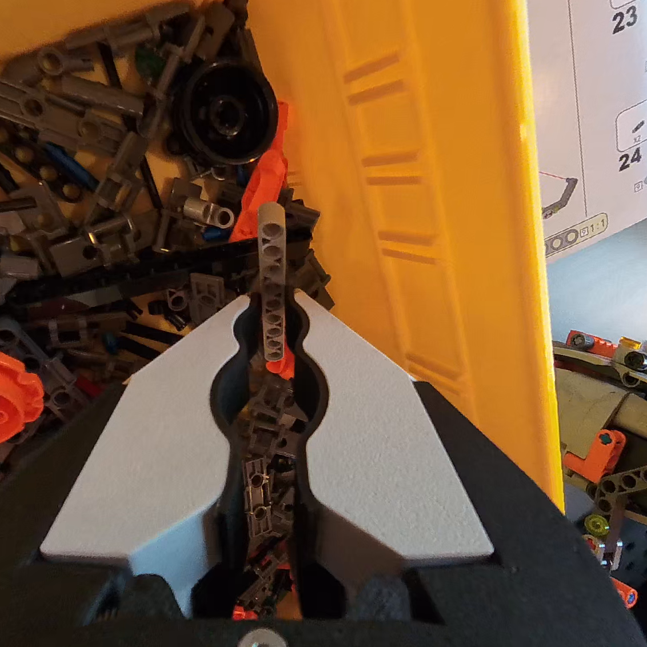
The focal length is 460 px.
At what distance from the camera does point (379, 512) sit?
0.229ft

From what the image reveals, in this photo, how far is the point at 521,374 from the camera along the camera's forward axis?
0.132m

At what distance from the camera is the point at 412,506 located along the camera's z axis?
0.234 ft

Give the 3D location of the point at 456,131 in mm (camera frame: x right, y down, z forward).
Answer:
(30, -44, 113)

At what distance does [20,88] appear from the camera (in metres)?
0.127

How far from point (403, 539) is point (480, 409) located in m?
0.095

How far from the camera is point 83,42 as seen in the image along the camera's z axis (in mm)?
130

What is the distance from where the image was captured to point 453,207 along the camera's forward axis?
124 millimetres

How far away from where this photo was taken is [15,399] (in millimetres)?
124

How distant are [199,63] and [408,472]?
13.7 centimetres

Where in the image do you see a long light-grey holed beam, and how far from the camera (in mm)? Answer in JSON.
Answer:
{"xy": [271, 258], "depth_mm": 128}

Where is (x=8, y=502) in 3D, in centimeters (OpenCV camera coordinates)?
(-4.9, 2.8, 6.6)

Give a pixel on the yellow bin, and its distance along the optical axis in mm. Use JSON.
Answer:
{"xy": [411, 86], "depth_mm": 117}

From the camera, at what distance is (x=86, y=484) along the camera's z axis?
70 millimetres
